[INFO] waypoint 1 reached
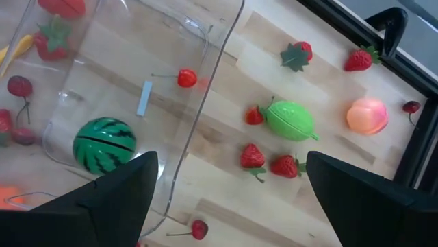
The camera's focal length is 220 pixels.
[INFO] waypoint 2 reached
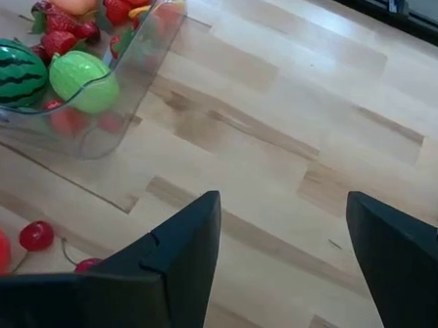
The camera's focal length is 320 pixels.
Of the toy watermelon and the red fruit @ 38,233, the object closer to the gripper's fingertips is the red fruit.
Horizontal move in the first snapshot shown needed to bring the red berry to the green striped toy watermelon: right.
